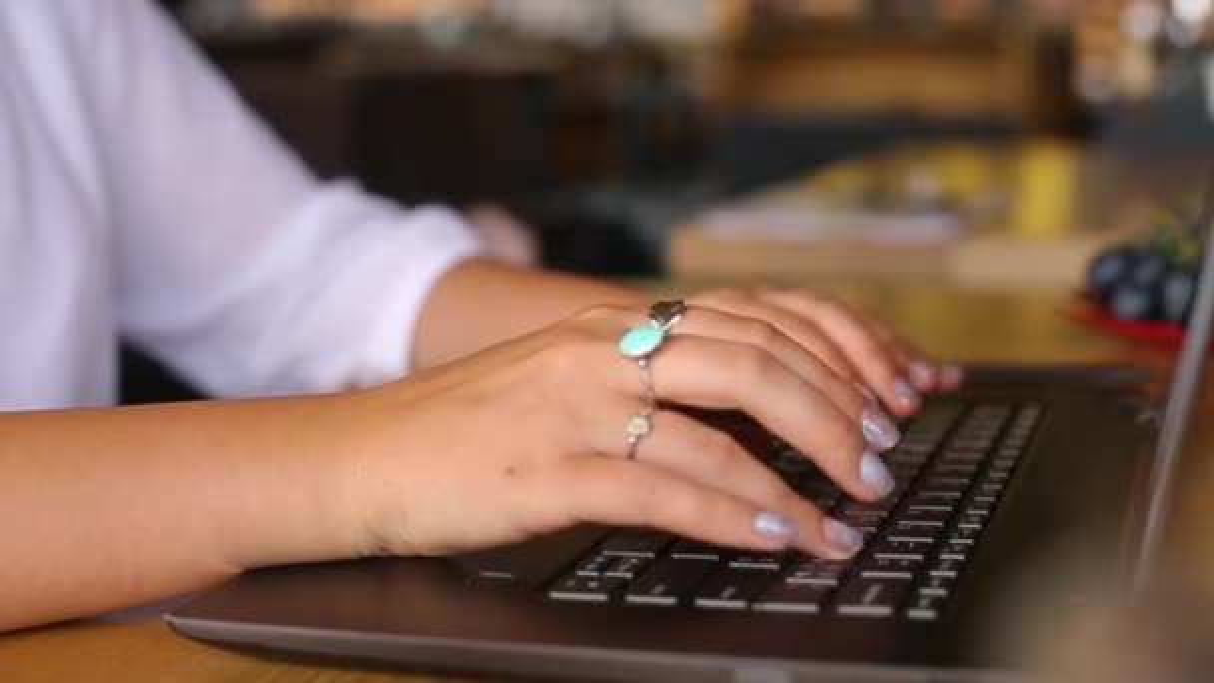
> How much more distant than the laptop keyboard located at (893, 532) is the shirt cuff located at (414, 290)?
37.5 cm
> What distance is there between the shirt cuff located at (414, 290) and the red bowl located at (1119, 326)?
33.2 cm
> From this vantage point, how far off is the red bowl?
127.7 cm
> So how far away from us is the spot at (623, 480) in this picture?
76.9 cm
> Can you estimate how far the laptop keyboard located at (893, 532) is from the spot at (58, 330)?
43.0 cm
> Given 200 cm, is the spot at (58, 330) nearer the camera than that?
yes
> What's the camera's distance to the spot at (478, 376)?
80.7 cm
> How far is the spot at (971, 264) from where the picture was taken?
174.3 cm
